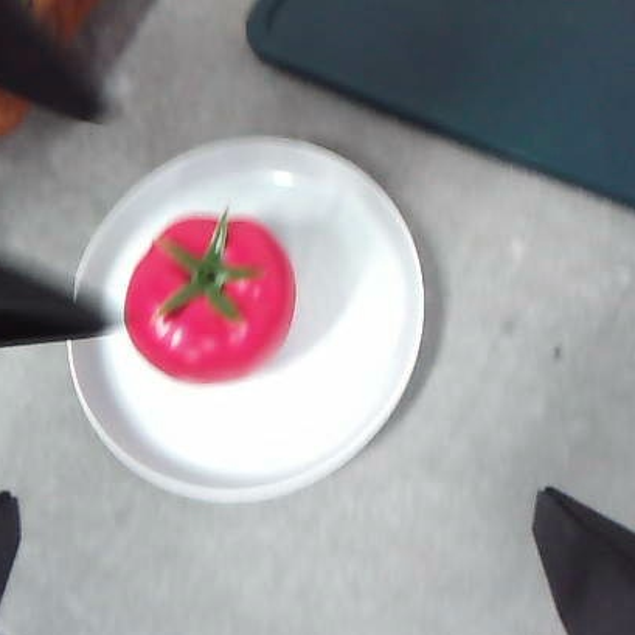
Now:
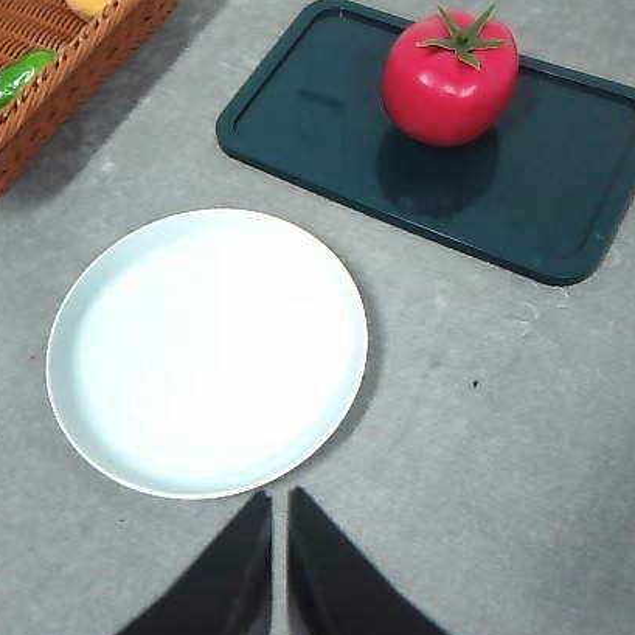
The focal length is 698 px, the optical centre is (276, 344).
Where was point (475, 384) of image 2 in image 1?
[557, 353]
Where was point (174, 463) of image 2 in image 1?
[208, 448]
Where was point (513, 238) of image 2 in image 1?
[615, 159]
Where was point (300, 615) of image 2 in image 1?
on the gripper
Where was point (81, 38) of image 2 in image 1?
out of view
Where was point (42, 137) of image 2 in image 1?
hidden
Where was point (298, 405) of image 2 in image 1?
[344, 382]
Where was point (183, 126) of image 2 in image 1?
[208, 27]
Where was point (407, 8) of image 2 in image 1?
out of view
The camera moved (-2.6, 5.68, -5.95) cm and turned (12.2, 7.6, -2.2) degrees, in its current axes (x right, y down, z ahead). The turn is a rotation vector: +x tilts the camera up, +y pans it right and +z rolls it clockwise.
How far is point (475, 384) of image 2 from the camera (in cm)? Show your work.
In image 1: (557, 353)
Lens distortion: small
Corrected for the turn = (557, 353) rotated by (-12.2, -7.6, 2.2) degrees = (457, 510)
Disparity in y = 510 - 384 = 126 px
Pixels from centre = 510 - 344 = 166 px
Depth = (focal length * move down - pixels from centre * move ahead) / disparity = (698 * 5.68 - 166 * (-5.95)) / 126 = (3964.64 - (-987.7)) / 126 = 4952.34 / 126 = 39.3 cm
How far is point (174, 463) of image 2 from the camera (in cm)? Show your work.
In image 1: (208, 448)
Lens distortion: small
Corrected for the turn = (208, 448) rotated by (-12.2, -7.6, 2.2) degrees = (98, 607)
Disparity in y = 607 - 463 = 144 px
Pixels from centre = 607 - 344 = 263 px
Depth = (focal length * move down - pixels from centre * move ahead) / disparity = (698 * 5.68 - 263 * (-5.95)) / 144 = (3964.64 - (-1564.85)) / 144 = 5529.49 / 144 = 38.4 cm
